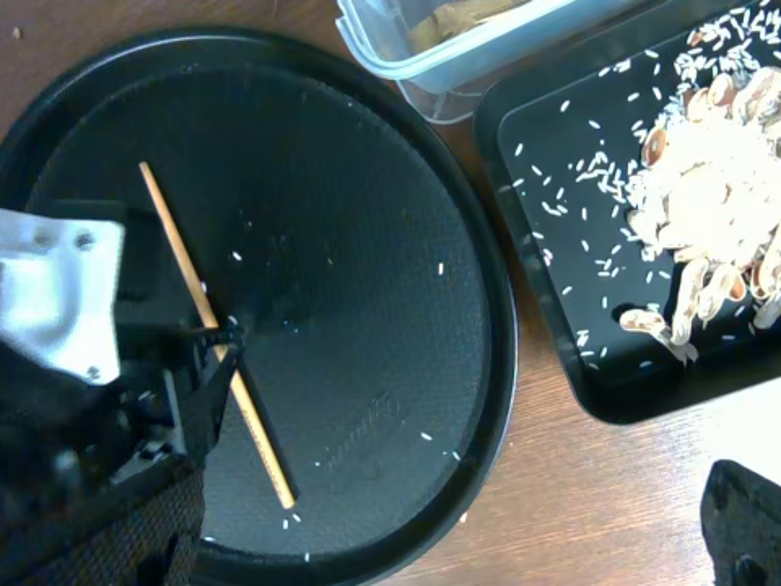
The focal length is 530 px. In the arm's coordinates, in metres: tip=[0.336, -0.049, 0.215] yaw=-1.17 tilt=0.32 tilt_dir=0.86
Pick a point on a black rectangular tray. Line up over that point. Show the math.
Black rectangular tray: at (633, 383)
Going straight down, the gripper lands at: (504, 299)
Offset right in the picture ≈ 0.076 m
Offset up in the picture ≈ -0.047 m
Picture right, in the arm's axes = (cos(yaw), sin(yaw)) = (cos(-1.17), sin(-1.17)) = (0.390, -0.921)
Picture up, in the arm's axes = (-sin(yaw), cos(yaw)) = (0.921, 0.390)
Move = offset right × picture right + offset up × picture up = 0.076 × (0.390, -0.921) + (-0.047) × (0.921, 0.390) = (-0.014, -0.088) m
Goal = tip + move = (0.336, -0.049) + (-0.014, -0.088) = (0.322, -0.137) m
Distance to move = √((-0.014)² + (-0.088)²) = 0.089 m
Lined up before the move (within 0.02 m)? 0.089 ≥ 0.02, so no
